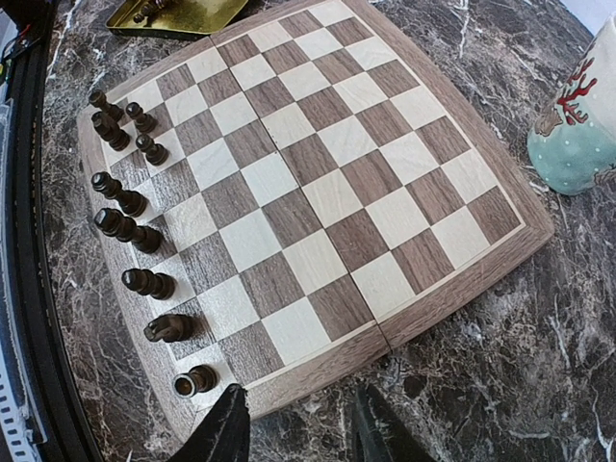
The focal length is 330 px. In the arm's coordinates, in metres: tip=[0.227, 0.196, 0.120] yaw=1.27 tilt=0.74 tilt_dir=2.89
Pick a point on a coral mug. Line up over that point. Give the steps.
Coral mug: at (572, 137)
Spot straight below the gripper: (307, 367)
Gap right in the picture ~ 0.187 m
Gap up in the picture ~ 0.136 m
Picture right, in the arm's axes = (cos(yaw), sin(yaw)) = (cos(1.27), sin(1.27)) = (0.296, 0.955)
Picture up, in the arm's axes = (-sin(yaw), cos(yaw)) = (-0.955, 0.296)
Move = gap right * picture right + gap up * picture up = 0.187 * (0.296, 0.955) + 0.136 * (-0.955, 0.296) = (-0.075, 0.219) m
Goal = tip + move = (0.227, 0.196) + (-0.075, 0.219) = (0.152, 0.415) m
Length of the move = sqrt((-0.075)**2 + 0.219**2) = 0.231 m
Already lined up (within 0.02 m)? 0.231 >= 0.02, so no
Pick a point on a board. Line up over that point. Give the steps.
Board: at (339, 202)
Spot straight below the gripper: (307, 367)
Gap right in the picture ~ 0.020 m
Gap up in the picture ~ 0.098 m
Picture right, in the arm's axes = (cos(yaw), sin(yaw)) = (cos(1.27), sin(1.27)) = (0.296, 0.955)
Picture up, in the arm's axes = (-sin(yaw), cos(yaw)) = (-0.955, 0.296)
Move = gap right * picture right + gap up * picture up = 0.020 * (0.296, 0.955) + 0.098 * (-0.955, 0.296) = (-0.088, 0.048) m
Goal = tip + move = (0.227, 0.196) + (-0.088, 0.048) = (0.139, 0.244) m
Length of the move = sqrt((-0.088)**2 + 0.048**2) = 0.100 m
Already lined up (within 0.02 m)? 0.100 >= 0.02, so no
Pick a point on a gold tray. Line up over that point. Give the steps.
Gold tray: at (189, 19)
Spot straight below the gripper: (307, 367)
Gap right in the picture ~ -0.126 m
Gap up in the picture ~ 0.328 m
Picture right, in the arm's axes = (cos(yaw), sin(yaw)) = (cos(1.27), sin(1.27)) = (0.296, 0.955)
Picture up, in the arm's axes = (-sin(yaw), cos(yaw)) = (-0.955, 0.296)
Move = gap right * picture right + gap up * picture up = -0.126 * (0.296, 0.955) + 0.328 * (-0.955, 0.296) = (-0.351, -0.023) m
Goal = tip + move = (0.227, 0.196) + (-0.351, -0.023) = (-0.124, 0.173) m
Length of the move = sqrt((-0.351)**2 + (-0.023)**2) = 0.352 m
Already lined up (within 0.02 m)? 0.352 >= 0.02, so no
